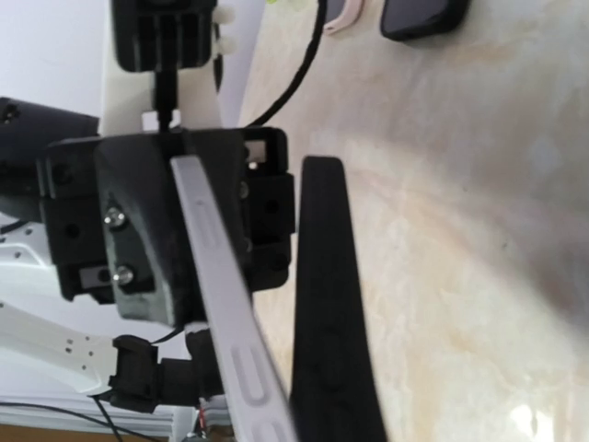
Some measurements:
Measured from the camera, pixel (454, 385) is 19.0 centimeters away.
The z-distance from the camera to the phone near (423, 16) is 23.2 centimeters.
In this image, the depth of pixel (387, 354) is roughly 24.1 centimeters.
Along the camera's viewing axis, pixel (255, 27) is 69.6 centimeters out.
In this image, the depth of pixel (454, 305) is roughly 20.0 centimeters.
